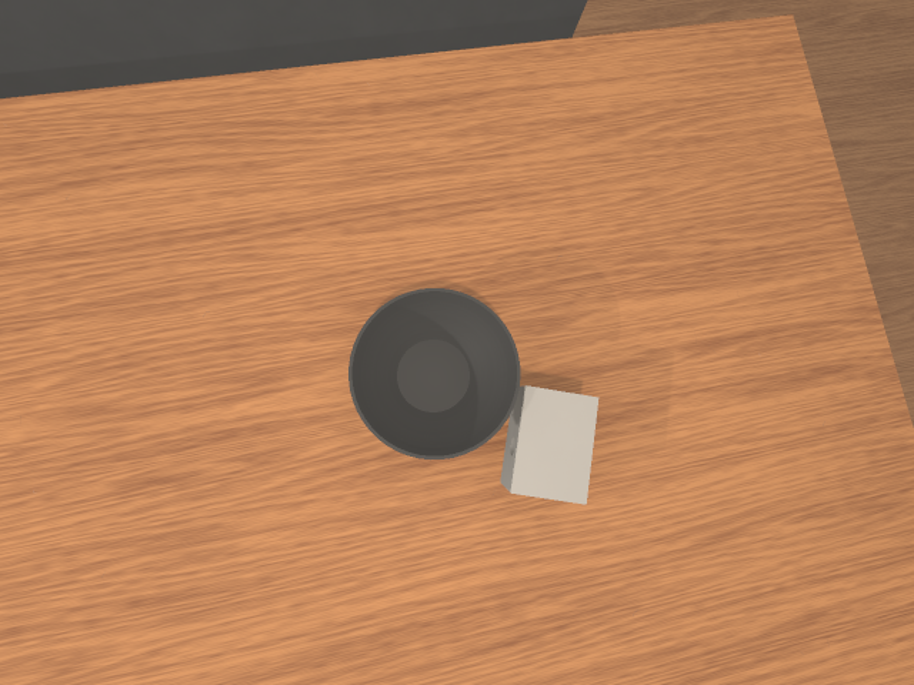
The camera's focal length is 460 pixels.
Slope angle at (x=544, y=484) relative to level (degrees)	0
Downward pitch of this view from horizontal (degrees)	81
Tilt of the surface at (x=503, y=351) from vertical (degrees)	25
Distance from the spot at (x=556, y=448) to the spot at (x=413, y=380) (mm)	95
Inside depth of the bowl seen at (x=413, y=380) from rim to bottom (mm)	36
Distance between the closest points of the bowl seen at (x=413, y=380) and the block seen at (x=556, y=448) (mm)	6
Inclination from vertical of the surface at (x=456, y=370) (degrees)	90
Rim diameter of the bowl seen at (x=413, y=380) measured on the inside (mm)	90
